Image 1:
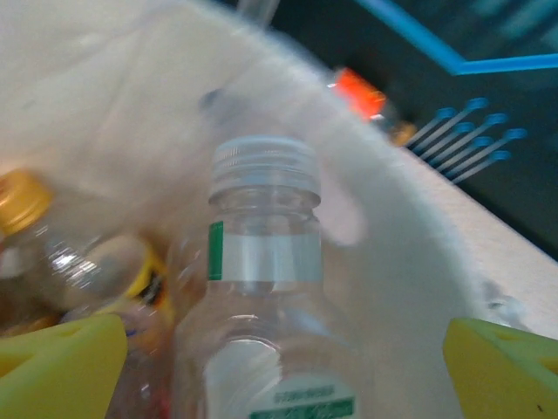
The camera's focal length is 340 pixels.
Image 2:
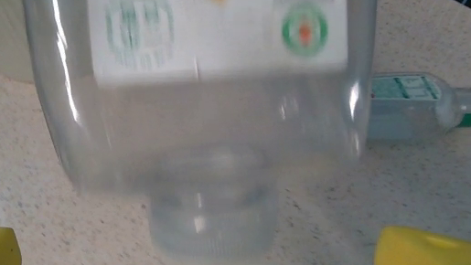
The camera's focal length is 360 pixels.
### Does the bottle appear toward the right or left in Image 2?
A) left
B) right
B

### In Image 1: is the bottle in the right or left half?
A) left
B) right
A

